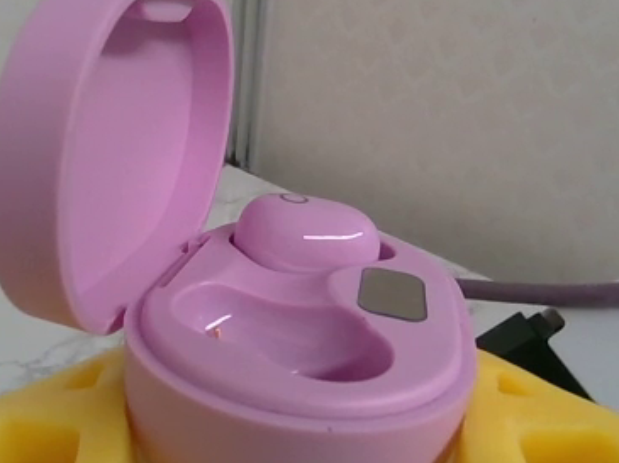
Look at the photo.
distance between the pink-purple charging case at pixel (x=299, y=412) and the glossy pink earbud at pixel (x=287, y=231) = 3.8 cm
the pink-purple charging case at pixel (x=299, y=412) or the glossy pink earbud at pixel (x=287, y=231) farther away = The glossy pink earbud
